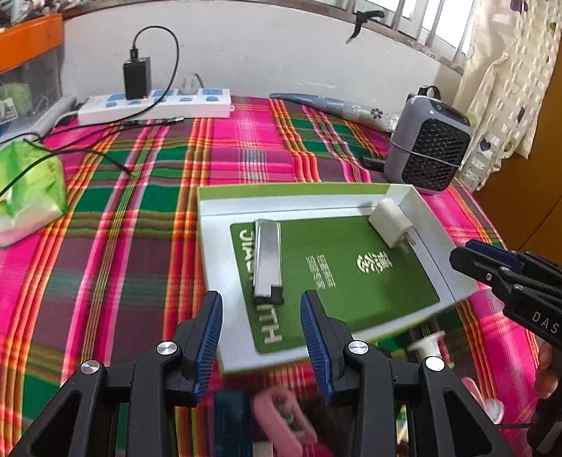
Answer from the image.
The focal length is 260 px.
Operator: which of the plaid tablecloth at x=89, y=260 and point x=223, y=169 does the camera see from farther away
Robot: Point x=223, y=169
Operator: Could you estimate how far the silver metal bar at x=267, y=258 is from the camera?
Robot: Around 20cm
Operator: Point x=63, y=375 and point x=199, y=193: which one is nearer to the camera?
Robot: Point x=63, y=375
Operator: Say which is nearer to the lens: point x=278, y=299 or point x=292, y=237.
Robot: Point x=278, y=299
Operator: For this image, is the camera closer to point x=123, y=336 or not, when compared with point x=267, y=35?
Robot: Yes
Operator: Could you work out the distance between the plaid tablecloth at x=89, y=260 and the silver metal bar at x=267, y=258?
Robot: Around 15cm
